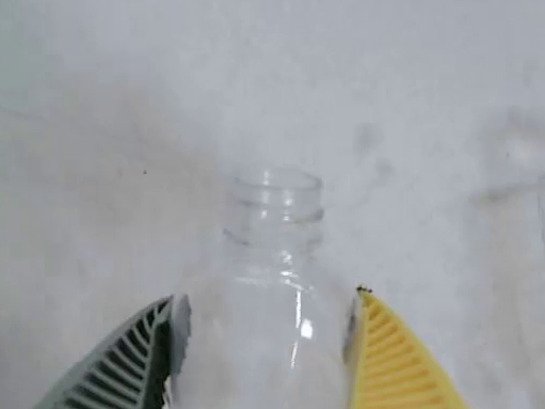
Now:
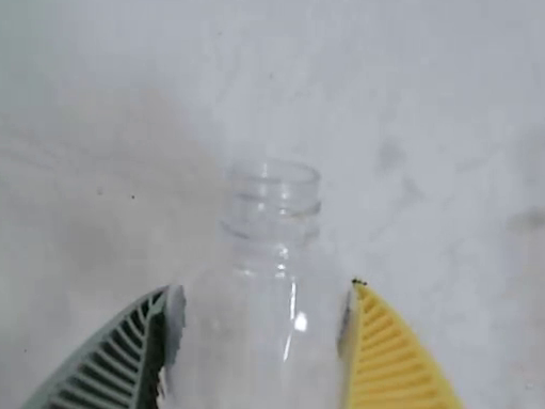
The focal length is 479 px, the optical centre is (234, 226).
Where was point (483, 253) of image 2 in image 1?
[448, 225]
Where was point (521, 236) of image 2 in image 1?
[481, 209]
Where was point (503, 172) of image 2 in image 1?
[466, 153]
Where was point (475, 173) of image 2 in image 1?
[441, 154]
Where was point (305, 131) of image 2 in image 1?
[292, 118]
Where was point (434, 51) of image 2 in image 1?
[405, 47]
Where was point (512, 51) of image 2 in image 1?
[473, 47]
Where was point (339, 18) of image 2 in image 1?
[322, 18]
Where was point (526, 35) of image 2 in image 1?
[486, 33]
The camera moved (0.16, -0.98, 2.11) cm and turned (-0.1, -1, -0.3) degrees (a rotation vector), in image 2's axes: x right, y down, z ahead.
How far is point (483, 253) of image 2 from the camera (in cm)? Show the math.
Match in image 1: (448, 225)
Lens distortion: small
Corrected for the turn = (448, 225) rotated by (0.1, 1, 0.3) degrees = (458, 225)
Shift in y = 225 − 253 = -28 px
Pixels from centre = 225 − 226 = -1 px
Depth = (focal length × move down − pixels from centre × move ahead) ÷ shift = (479 × (-0.98) − (-1) × 2.11) ÷ (-28) = (-469.42 − (-2.11)) ÷ (-28) = -467.31 ÷ (-28) = 16.7 cm
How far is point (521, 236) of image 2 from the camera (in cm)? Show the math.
Match in image 1: (481, 209)
Lens distortion: small
Corrected for the turn = (481, 209) rotated by (0.1, 1, 0.3) degrees = (492, 209)
Shift in x = 492 − 521 = -29 px
Pixels from centre = 492 − 234 = 258 px
Depth = (focal length × move right − pixels from centre × move ahead) ÷ shift = (479 × 0.16 − 258 × 2.11) ÷ (-29) = (76.64 − 544.38) ÷ (-29) = -467.74 ÷ (-29) = 16.1 cm
